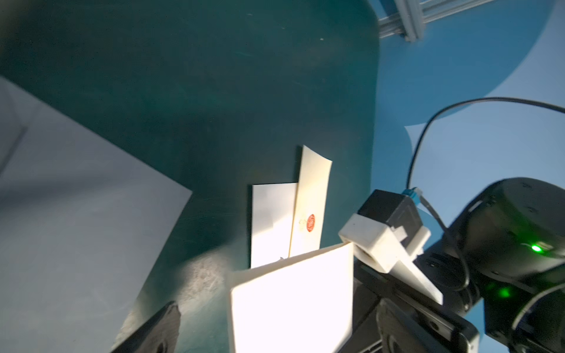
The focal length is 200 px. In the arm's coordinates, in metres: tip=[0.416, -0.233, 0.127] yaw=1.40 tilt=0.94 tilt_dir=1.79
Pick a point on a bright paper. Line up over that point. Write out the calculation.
Bright paper: pixel (290, 305)
Where the gripper would land: (259, 290)
Error right in the image ~ 0.019 m
Error up in the image ~ -0.016 m
Image right, in the arm's axes = (cos(yaw), sin(yaw)) = (cos(1.40), sin(1.40)) = (0.170, 0.985)
Image up, in the arm's axes = (-sin(yaw), cos(yaw)) = (-0.985, 0.170)
Move = error right * image right + error up * image up = 0.019 * (0.170, 0.985) + (-0.016) * (-0.985, 0.170) = (0.019, 0.016) m
Goal = tip + move = (0.416, -0.233) + (0.019, 0.016) = (0.435, -0.217) m
Length of the move = sqrt(0.019**2 + 0.016**2) = 0.025 m
Lined up before moving (within 0.02 m)? 0.025 >= 0.02, so no
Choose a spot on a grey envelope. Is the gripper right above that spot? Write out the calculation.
Grey envelope: pixel (76, 229)
Where the gripper would land: (259, 290)
Error right in the image ~ -0.054 m
Error up in the image ~ 0.025 m
Image right, in the arm's axes = (cos(yaw), sin(yaw)) = (cos(1.40), sin(1.40)) = (0.170, 0.985)
Image up, in the arm's axes = (-sin(yaw), cos(yaw)) = (-0.985, 0.170)
Move = error right * image right + error up * image up = -0.054 * (0.170, 0.985) + 0.025 * (-0.985, 0.170) = (-0.034, -0.049) m
Goal = tip + move = (0.416, -0.233) + (-0.034, -0.049) = (0.382, -0.282) m
Length of the move = sqrt((-0.034)**2 + (-0.049)**2) = 0.060 m
Lined up (within 0.02 m)? 0.060 >= 0.02, so no
